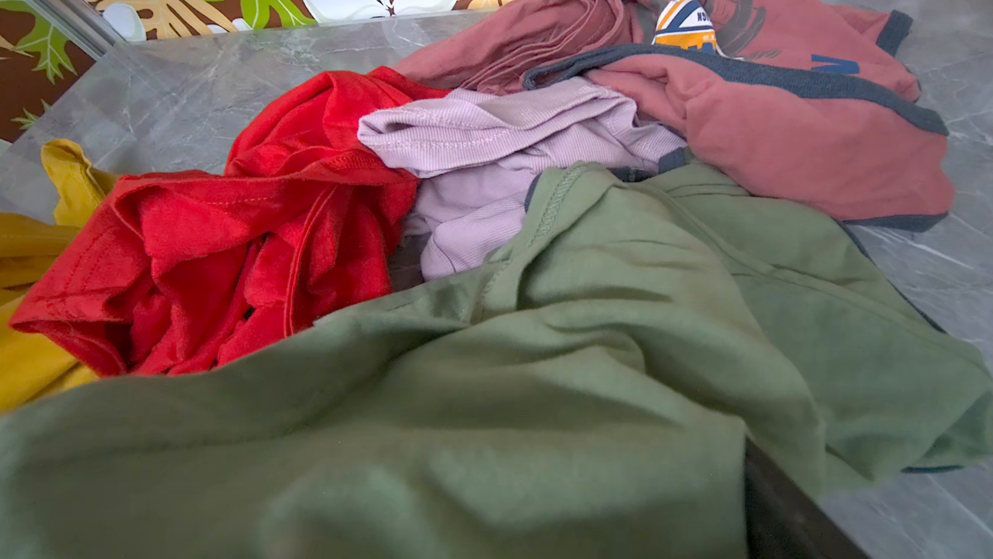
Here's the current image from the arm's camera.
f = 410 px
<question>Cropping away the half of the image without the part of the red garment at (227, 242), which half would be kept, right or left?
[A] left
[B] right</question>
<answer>A</answer>
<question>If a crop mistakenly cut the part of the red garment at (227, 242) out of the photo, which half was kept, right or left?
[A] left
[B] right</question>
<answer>B</answer>
